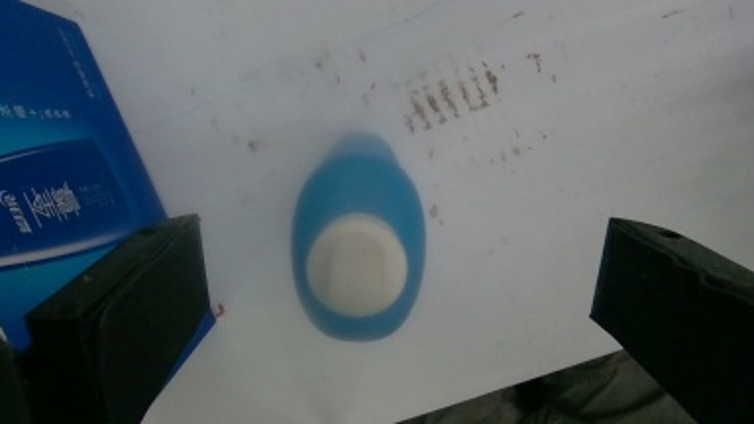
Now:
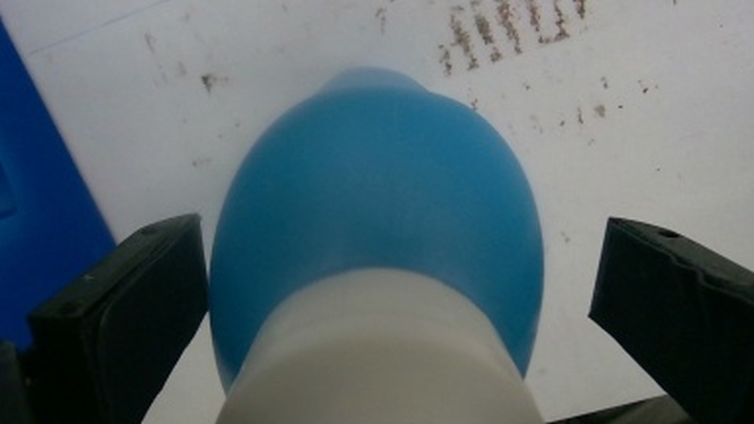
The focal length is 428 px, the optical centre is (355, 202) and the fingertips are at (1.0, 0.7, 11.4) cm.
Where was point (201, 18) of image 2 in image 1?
[248, 106]
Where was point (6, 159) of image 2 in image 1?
[129, 202]
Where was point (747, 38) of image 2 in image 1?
[604, 101]
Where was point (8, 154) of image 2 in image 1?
[130, 198]
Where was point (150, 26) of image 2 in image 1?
[215, 112]
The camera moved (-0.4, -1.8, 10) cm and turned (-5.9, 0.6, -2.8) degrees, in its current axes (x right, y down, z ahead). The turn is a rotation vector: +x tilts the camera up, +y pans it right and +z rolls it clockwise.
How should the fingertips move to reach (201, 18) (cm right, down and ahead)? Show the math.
Match in image 1: (248, 106)
Lens distortion: small
Corrected for the turn = (248, 106) rotated by (5.9, -0.6, 2.8) degrees = (246, 53)
Parallax in x = 246 - 201 = 45 px
Pixels from centre = 246 - 355 = -109 px
Depth = (focal length × move right - pixels from centre × move ahead) / parallax = (428 × (-0.4) - (-109) × 10) / 45 = (-171.2 - (-1090)) / 45 = 918.8 / 45 = 20.4 cm
Right of the camera = (x - centre x) × depth / focal length = (201 - 355) × 20.4 / 428 = -7.3 cm
Down from the camera = (y - centre y) × depth / focal length = (18 - 202) × 20.4 / 428 = -8.8 cm
From the fingertips = (right, down, depth) - fingertips = (-7.3, -8.8, 20.4) - (1.0, 0.7, 11.4) = (-8.3, -9.5, 9.0) cm
Between the fingers? no
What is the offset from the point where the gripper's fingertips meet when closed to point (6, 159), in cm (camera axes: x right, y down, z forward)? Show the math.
Match in image 1: (129, 202)
Lens distortion: small
Corrected for the turn = (129, 202) rotated by (5.9, -0.6, 2.8) degrees = (123, 146)
Parallax in x = 123 - 6 = 117 px
Pixels from centre = 123 - 355 = -232 px
Depth = (focal length × move right - pixels from centre × move ahead) / parallax = (428 × (-0.4) - (-232) × 10) / 117 = (-171.2 - (-2320)) / 117 = 2148.8 / 117 = 18.4 cm
Right of the camera ≈ -15.2 cm
Down from the camera ≈ -1.9 cm
From the fingertips = (right, down, depth) - fingertips = (-15.2, -1.9, 18.4) - (1.0, 0.7, 11.4) = (-16.2, -2.6, 7.0) cm
Between the fingers? no
